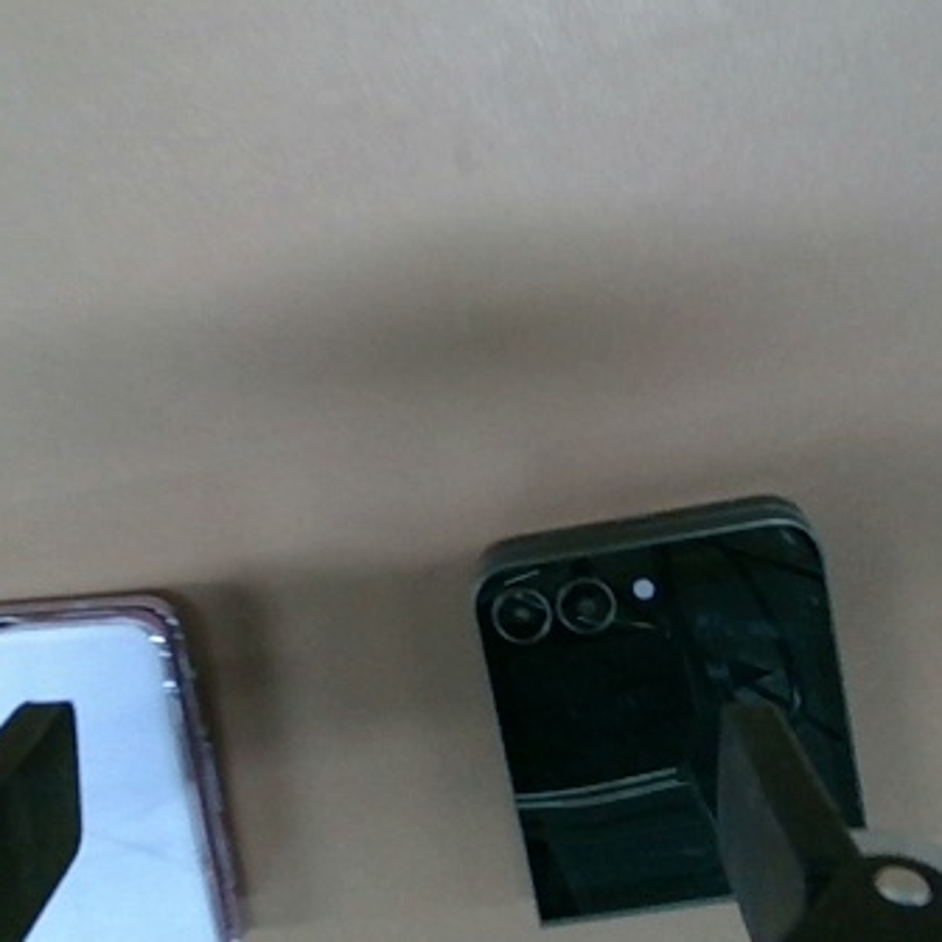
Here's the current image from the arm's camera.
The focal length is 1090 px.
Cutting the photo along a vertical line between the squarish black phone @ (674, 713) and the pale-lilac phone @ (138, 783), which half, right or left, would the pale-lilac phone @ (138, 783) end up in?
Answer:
left
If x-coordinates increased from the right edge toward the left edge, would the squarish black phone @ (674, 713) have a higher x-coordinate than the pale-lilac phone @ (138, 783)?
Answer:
no
